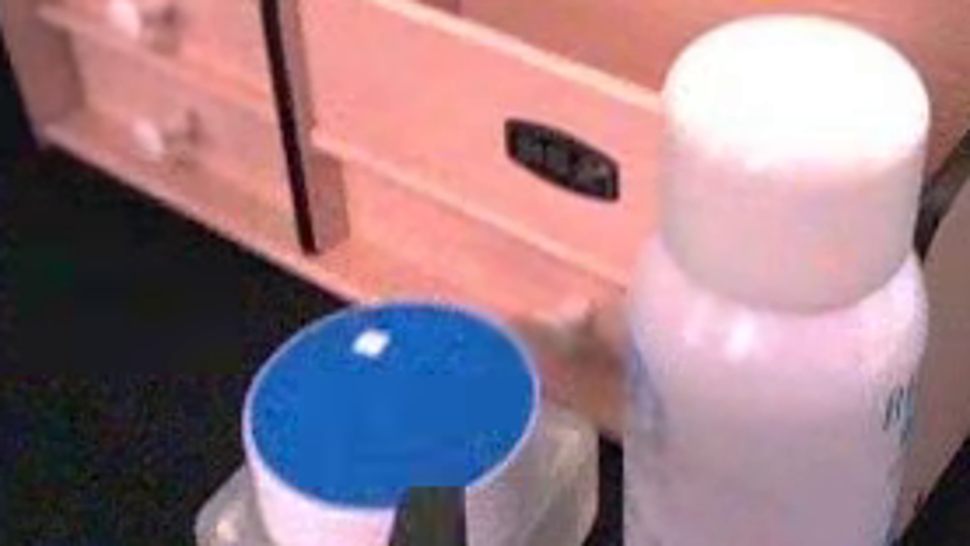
width (the blue lid):
5.2 centimetres.
